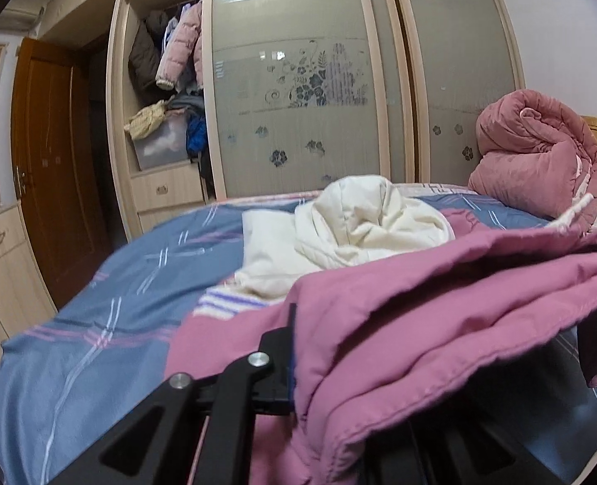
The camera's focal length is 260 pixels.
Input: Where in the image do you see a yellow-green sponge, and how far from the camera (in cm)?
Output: can't see any yellow-green sponge
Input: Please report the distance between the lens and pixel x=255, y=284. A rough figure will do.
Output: 35 cm
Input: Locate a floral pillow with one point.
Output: no floral pillow in this image
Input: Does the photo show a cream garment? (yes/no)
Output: yes
